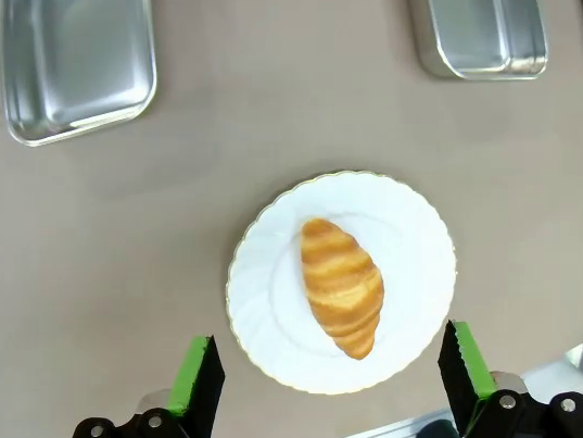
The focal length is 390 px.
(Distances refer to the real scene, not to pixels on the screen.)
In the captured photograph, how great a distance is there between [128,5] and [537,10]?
373 millimetres

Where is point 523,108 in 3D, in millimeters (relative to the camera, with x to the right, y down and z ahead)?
(249, -122, 361)

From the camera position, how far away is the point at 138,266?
33.5 centimetres

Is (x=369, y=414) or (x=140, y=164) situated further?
(x=369, y=414)

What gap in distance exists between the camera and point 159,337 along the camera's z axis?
35.2 centimetres

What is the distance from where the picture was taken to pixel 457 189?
1.206ft

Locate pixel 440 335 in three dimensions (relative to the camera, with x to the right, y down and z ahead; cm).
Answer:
(16.5, 12.8, 40.3)

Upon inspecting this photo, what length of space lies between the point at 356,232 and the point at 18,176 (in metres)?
0.316

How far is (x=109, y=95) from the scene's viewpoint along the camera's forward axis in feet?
0.978

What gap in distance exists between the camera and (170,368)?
0.361 m

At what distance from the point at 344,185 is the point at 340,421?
272mm

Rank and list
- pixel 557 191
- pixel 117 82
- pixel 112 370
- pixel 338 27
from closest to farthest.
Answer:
pixel 117 82 → pixel 338 27 → pixel 112 370 → pixel 557 191

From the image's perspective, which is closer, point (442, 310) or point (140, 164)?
point (140, 164)

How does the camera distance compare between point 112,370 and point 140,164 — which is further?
point 112,370

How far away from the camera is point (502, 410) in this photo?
0.268ft

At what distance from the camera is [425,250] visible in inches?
14.26

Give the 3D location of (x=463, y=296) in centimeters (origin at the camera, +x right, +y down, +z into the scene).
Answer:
(18.7, 8.3, 39.6)

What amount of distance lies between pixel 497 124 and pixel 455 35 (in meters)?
0.101

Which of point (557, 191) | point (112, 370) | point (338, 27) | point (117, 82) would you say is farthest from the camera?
point (557, 191)

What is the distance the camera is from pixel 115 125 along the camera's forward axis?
0.307 meters

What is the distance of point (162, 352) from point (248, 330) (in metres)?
0.091

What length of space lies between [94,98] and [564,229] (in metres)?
0.526

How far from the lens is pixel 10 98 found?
240 millimetres
